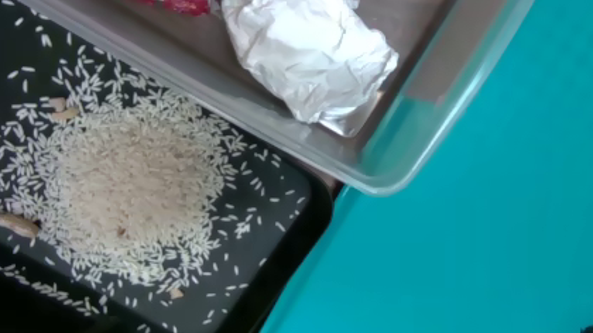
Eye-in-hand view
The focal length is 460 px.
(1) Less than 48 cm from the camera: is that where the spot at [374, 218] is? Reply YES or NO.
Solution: YES.
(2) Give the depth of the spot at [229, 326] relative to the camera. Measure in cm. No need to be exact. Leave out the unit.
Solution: 33
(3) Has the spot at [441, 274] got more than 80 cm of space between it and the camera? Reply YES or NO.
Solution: NO.
